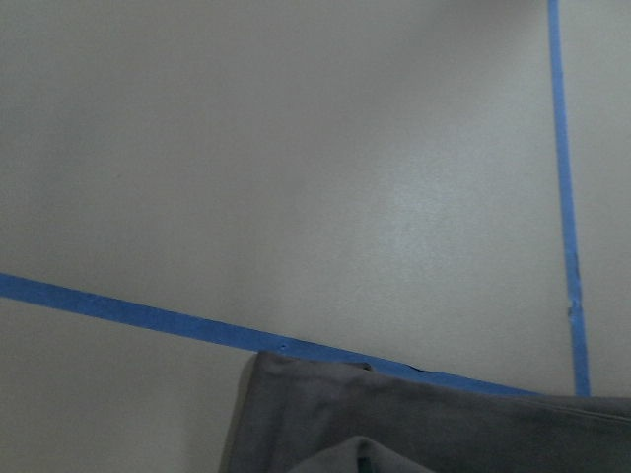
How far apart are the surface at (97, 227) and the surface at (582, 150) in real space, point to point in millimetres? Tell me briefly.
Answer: Roughly 311 mm.
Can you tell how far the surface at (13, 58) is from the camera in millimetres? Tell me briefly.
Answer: 240 mm or so.
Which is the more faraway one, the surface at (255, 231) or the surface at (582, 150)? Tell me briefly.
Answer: My answer is the surface at (582, 150).
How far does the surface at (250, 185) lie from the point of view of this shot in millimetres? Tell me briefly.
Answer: Roughly 247 mm.
